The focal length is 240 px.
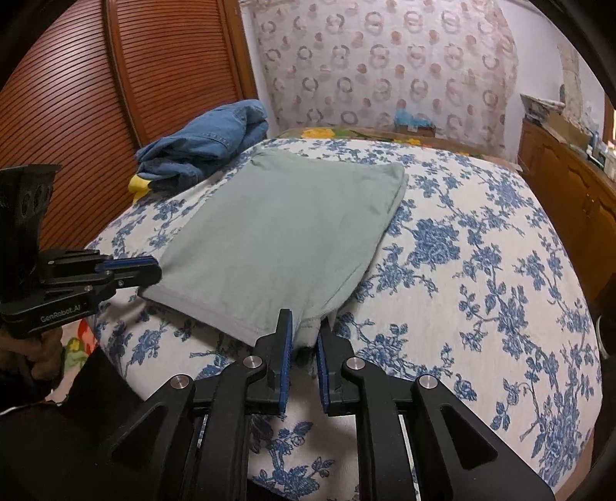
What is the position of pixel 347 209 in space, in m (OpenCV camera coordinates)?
(0.040, -0.039, 0.198)

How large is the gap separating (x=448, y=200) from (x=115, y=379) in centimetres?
37.5

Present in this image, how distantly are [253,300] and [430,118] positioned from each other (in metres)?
2.135

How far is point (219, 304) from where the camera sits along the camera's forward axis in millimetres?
145

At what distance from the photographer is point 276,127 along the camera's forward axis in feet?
7.239

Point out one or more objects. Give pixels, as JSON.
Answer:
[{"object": "slatted wooden door", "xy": [116, 96]}]

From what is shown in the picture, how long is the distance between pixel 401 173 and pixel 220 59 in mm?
1300

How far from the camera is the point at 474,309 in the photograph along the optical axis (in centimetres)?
13.4

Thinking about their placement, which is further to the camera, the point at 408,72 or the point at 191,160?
the point at 408,72

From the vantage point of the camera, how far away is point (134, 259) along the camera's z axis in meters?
0.168

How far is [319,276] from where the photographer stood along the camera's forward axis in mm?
147

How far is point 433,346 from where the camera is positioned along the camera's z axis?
12.5cm

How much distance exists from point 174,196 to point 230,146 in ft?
0.391

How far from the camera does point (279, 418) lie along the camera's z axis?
0.108 meters

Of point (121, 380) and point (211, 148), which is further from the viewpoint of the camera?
point (211, 148)

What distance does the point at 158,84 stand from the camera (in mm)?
681

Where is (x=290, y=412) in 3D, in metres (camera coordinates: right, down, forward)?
(-0.006, 0.087, 0.110)

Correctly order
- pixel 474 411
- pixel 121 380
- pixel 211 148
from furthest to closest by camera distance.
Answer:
pixel 211 148, pixel 121 380, pixel 474 411
